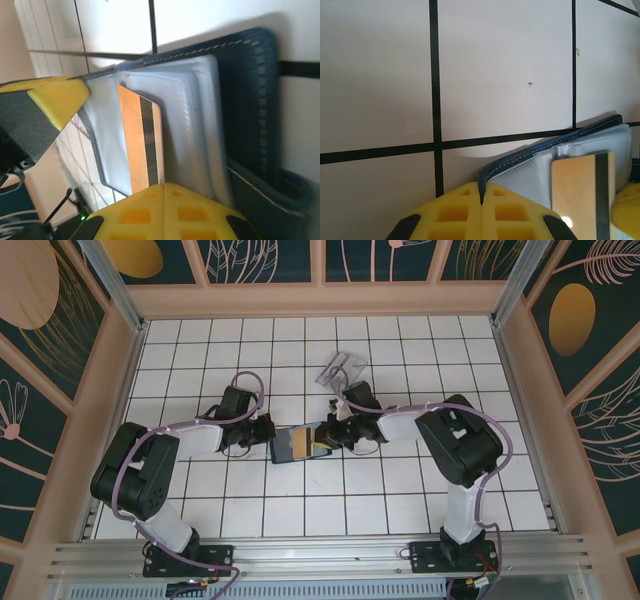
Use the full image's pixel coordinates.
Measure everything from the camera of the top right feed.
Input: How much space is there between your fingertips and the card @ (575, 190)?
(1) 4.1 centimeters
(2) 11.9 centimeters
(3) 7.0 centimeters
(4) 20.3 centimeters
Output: 3
